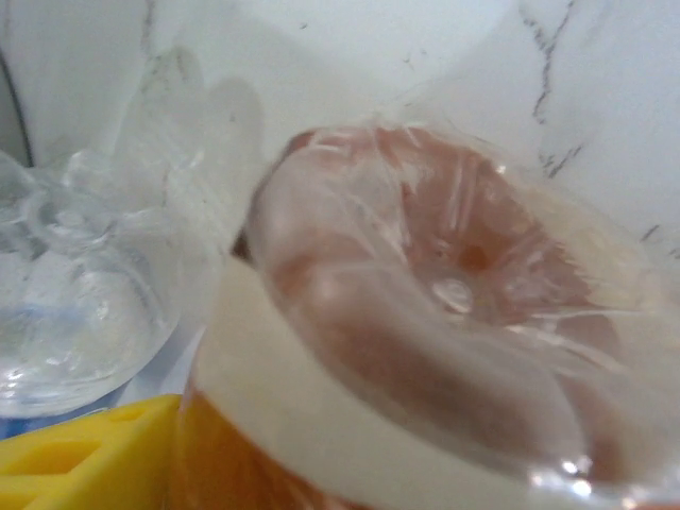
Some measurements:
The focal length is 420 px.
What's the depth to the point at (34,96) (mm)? 149 millimetres
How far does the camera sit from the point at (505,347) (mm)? 79 millimetres
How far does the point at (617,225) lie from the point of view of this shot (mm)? 72 millimetres
